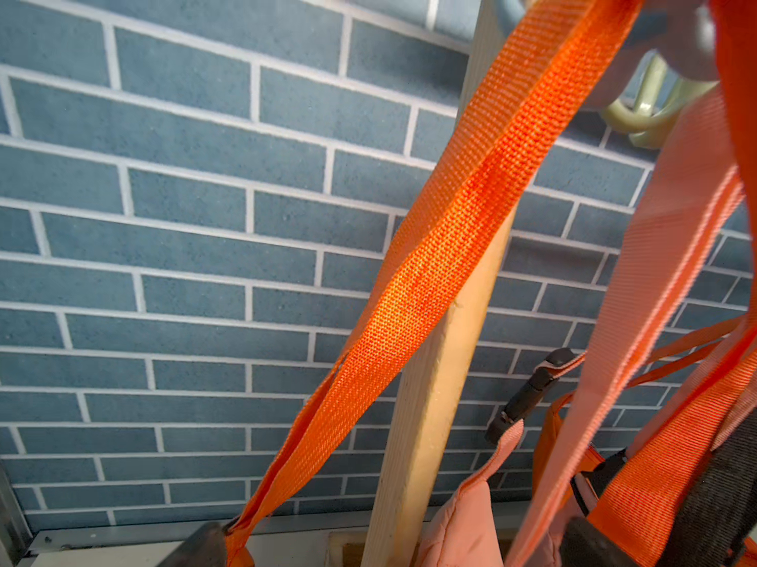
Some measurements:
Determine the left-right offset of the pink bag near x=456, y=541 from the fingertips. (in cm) 4.2 centimeters to the right.
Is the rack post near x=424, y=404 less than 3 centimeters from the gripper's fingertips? No.
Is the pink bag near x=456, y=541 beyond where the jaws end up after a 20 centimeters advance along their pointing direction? No.
